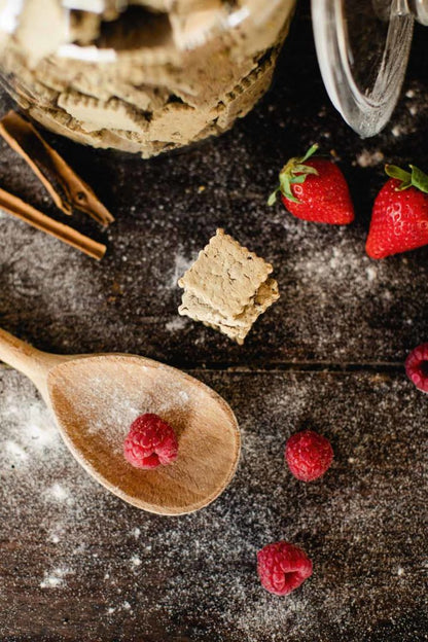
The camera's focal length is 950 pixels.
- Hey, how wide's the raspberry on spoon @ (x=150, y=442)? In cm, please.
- 2.0cm.
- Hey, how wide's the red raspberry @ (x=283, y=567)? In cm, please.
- 2.1cm.
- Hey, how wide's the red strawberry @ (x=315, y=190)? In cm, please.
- 2.6cm.
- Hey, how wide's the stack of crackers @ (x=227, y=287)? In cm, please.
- 3.6cm.
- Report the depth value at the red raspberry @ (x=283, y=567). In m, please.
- 0.384m.
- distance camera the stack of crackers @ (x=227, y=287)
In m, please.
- 0.367m.
